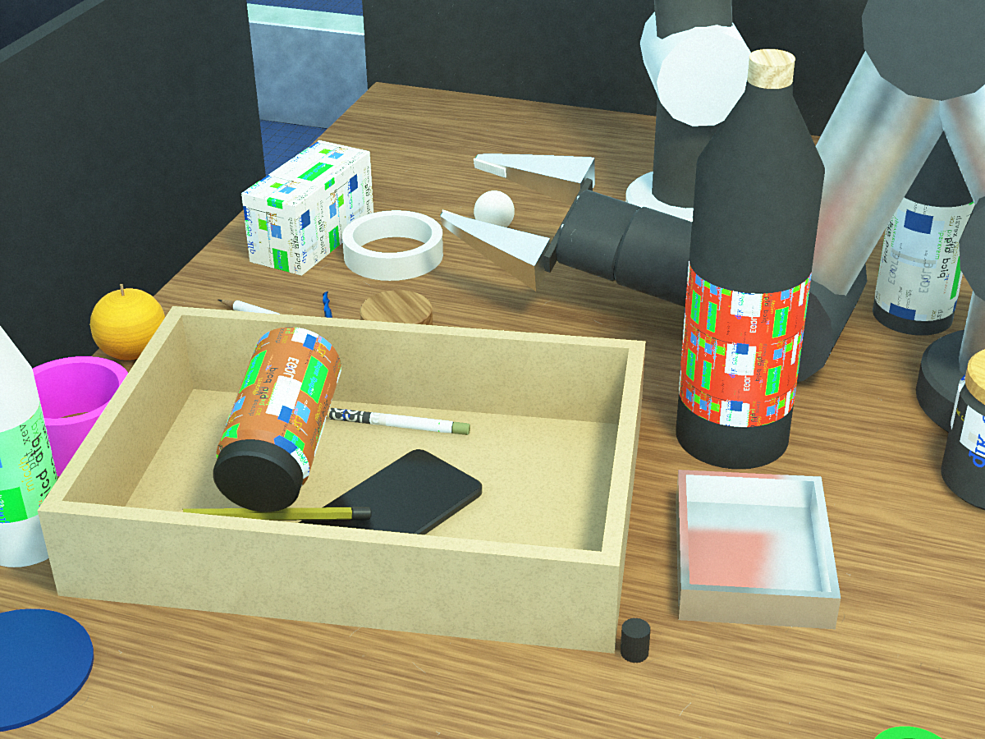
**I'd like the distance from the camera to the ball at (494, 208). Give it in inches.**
53.5 inches

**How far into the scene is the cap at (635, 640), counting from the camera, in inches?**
34.9 inches

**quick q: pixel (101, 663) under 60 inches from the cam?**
yep

